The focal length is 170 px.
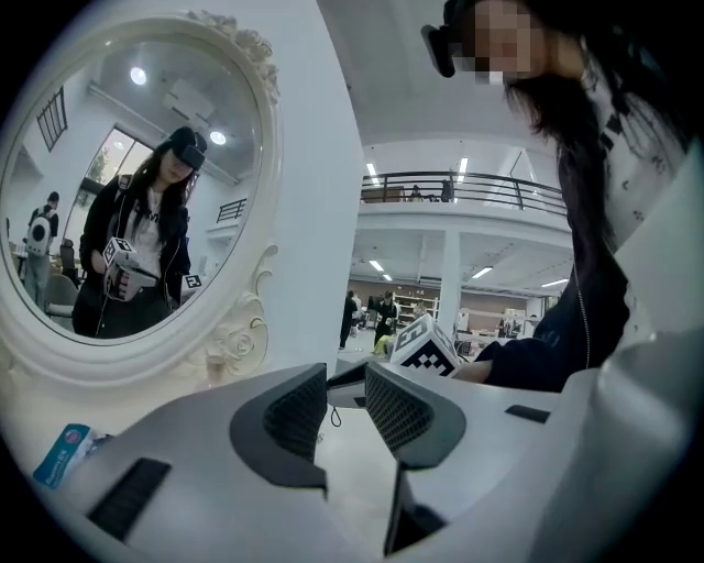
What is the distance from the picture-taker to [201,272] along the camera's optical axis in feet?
0.801

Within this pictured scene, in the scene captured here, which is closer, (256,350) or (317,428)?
(317,428)

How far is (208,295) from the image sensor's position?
9.33 inches

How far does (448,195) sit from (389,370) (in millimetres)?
3472

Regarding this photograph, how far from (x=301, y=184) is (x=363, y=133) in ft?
13.024

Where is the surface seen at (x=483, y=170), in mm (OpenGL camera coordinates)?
(3554, 2938, -3230)

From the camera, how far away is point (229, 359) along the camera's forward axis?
269 millimetres

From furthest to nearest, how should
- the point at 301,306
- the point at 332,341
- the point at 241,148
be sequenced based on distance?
the point at 332,341 → the point at 301,306 → the point at 241,148

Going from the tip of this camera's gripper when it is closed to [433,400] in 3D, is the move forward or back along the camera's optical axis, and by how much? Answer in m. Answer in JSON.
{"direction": "back", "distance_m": 0.051}

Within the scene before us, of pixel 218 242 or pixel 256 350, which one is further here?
pixel 256 350

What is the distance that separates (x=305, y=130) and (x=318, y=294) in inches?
22.06

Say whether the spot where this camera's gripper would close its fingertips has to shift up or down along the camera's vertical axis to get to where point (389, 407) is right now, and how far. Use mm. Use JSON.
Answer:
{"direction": "down", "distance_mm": 20}

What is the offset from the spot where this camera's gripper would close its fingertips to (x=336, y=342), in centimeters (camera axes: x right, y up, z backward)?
(-8.2, -27.4, -73.7)

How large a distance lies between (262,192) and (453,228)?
2.668 meters

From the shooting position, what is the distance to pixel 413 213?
2511 millimetres

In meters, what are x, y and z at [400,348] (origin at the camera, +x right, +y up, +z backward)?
(0.067, -0.088, -0.203)

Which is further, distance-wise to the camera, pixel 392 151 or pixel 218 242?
pixel 392 151

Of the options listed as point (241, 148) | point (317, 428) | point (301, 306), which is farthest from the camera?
point (301, 306)

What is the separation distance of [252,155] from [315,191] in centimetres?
24.8

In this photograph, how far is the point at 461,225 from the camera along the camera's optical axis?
85.61 inches

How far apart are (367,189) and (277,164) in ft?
10.788

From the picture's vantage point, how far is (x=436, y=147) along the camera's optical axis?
3166 millimetres

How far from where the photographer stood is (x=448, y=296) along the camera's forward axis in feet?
7.037

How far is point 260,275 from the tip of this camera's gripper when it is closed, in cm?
31.5

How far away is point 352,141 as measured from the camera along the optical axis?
77.9cm

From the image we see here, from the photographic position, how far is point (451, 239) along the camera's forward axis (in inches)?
87.51

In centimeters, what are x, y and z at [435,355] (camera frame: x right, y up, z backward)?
(9.8, -8.7, -17.0)
